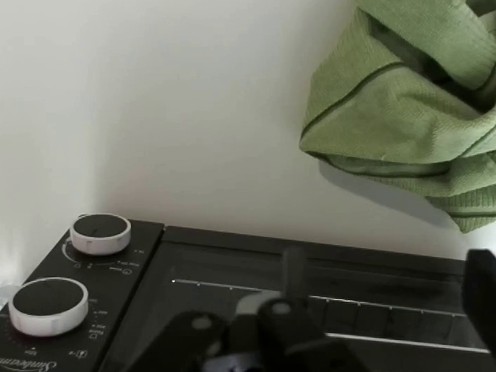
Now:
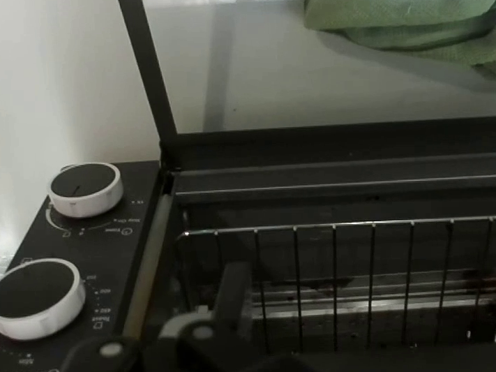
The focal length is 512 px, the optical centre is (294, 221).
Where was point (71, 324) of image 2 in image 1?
[72, 331]
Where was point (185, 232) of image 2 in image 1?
[173, 280]
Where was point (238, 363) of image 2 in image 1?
on the gripper
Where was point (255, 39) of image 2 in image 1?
[259, 144]
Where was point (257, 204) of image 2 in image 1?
[236, 271]
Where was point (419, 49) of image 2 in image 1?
[381, 173]
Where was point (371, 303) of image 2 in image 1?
hidden
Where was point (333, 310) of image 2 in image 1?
out of view
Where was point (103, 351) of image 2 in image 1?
on the gripper
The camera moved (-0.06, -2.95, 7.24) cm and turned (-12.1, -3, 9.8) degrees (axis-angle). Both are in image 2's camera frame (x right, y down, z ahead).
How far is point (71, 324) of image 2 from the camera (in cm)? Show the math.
In image 1: (72, 331)
Lens distortion: small
Corrected for the turn = (72, 331) rotated by (12.1, 3, -9.8) degrees = (121, 253)
Shift in y = 253 - 324 = -71 px
Pixels from centre = 253 - 221 = 32 px
Depth = (focal length * move down - pixels from centre * move ahead) / shift = (512 * (-2.95) - 32 * 7.24) / (-71) = (-1510.4 - 231.68) / (-71) = -1742.08 / (-71) = 24.5 cm
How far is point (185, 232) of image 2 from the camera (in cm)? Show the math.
In image 1: (173, 280)
Lens distortion: small
Corrected for the turn = (173, 280) rotated by (12.1, 3, -9.8) degrees = (204, 189)
Shift in y = 189 - 232 = -43 px
Pixels from centre = 189 - 221 = -32 px
Depth = (focal length * move down - pixels from centre * move ahead) / shift = (512 * (-2.95) - (-32) * 7.24) / (-43) = (-1510.4 - (-231.68)) / (-43) = -1278.72 / (-43) = 29.7 cm
